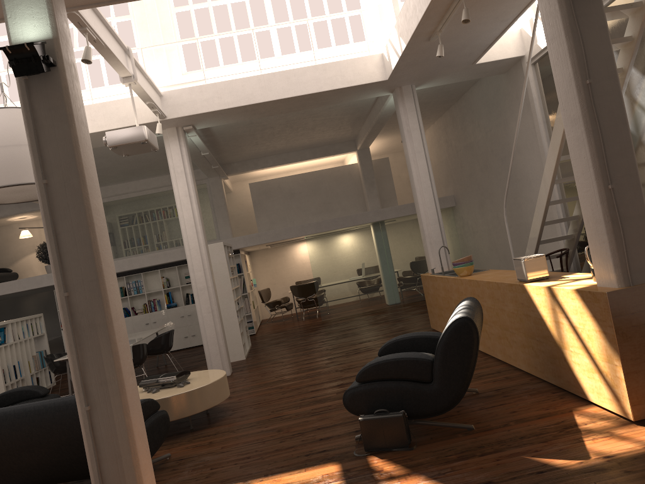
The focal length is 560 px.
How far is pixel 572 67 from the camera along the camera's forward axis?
197 inches

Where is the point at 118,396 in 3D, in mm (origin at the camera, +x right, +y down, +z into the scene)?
(-1691, 1274, 4620)

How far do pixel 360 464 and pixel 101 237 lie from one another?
3.10 metres

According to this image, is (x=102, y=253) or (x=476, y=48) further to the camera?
(x=476, y=48)

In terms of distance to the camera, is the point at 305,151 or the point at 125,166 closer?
the point at 125,166

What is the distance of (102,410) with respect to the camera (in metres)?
4.61

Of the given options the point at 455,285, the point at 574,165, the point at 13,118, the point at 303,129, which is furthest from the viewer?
the point at 303,129

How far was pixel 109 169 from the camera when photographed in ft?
49.3

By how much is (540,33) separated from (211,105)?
6.13 metres

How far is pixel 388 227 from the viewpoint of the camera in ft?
56.3

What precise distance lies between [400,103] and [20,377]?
1004 centimetres

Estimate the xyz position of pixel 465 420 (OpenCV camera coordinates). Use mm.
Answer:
(1482, 1846, 5776)

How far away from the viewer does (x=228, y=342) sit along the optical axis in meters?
12.6

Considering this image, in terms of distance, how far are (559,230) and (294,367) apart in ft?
18.8

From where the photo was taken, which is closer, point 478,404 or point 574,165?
point 574,165

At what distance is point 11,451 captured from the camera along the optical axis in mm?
5271

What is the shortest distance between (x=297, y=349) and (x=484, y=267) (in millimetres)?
6097

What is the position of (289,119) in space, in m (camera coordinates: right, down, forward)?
(-0.80, -2.96, 13.48)

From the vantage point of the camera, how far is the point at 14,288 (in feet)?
52.6

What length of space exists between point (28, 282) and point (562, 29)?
15.6m

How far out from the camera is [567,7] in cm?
498

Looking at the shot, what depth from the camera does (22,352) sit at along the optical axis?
12.6 metres

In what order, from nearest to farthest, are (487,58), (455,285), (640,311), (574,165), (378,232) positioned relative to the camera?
(640,311), (574,165), (455,285), (487,58), (378,232)
